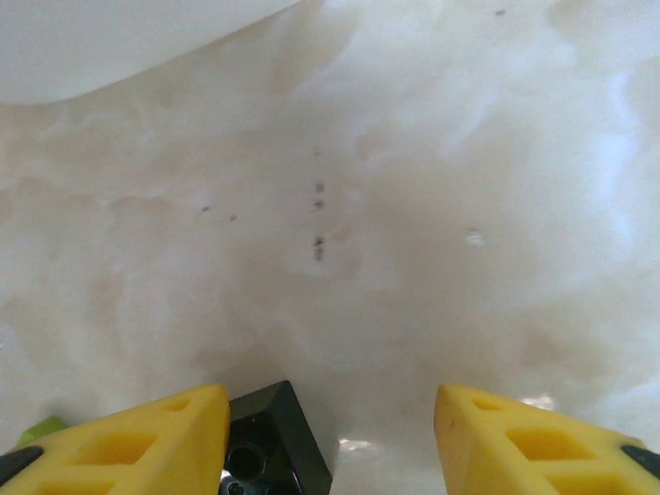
- depth of the black brick at column 273, row 434: 97 millimetres
- sensor-to-spot at column 452, row 300 distance: 104 millimetres
- the spot at column 502, row 383 depth value: 103 millimetres
- measured distance the spot at column 305, row 376 to the black brick at column 273, row 434: 18 millimetres
- the spot at column 556, row 249 distance to camera: 99 millimetres
- the spot at column 305, row 376 depth estimate: 111 millimetres
- the spot at column 419, row 21 depth value: 101 millimetres
